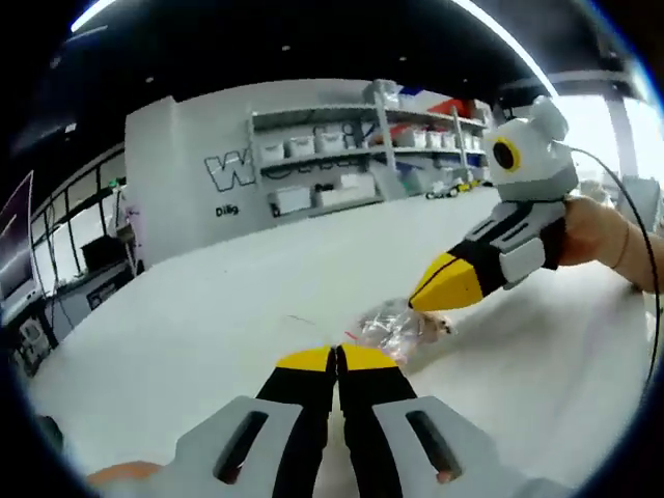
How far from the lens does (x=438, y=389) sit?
0.112 m

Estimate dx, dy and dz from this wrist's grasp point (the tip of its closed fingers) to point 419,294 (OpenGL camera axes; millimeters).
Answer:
(57, 22, -10)

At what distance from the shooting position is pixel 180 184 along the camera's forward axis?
218.4 cm

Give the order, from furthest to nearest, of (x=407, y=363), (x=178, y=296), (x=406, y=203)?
(x=406, y=203), (x=178, y=296), (x=407, y=363)

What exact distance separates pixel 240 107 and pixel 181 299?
3153 millimetres

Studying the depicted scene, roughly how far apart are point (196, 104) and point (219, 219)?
1.800 meters

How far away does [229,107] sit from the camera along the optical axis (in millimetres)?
2372

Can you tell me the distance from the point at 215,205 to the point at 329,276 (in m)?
2.819

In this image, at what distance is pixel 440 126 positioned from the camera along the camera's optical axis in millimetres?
3268

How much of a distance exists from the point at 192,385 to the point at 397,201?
4.035ft

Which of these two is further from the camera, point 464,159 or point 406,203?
point 464,159

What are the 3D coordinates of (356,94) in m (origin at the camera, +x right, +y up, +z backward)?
(0.330, 2.550, -2.962)

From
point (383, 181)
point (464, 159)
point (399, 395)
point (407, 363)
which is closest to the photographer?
point (399, 395)

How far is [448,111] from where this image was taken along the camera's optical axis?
3.438m

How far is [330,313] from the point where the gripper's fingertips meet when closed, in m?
0.116

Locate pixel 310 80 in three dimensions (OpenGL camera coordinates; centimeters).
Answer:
(-39.8, 263.6, -266.3)

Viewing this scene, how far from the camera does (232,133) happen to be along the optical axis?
2.482m

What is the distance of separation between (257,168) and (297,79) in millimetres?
1842

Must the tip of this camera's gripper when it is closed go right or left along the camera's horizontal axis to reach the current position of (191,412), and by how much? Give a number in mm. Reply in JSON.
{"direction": "left", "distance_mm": 112}

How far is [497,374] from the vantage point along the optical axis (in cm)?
10.3

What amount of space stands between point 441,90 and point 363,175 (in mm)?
3046

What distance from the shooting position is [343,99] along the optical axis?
2.904 m

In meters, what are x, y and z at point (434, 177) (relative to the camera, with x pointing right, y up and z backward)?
(1.447, 1.067, -2.910)

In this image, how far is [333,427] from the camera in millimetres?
102

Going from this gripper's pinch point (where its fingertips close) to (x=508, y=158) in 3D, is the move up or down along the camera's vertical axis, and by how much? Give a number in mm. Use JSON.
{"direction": "up", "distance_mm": 116}

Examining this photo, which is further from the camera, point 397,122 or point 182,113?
point 397,122

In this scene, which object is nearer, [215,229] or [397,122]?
[215,229]
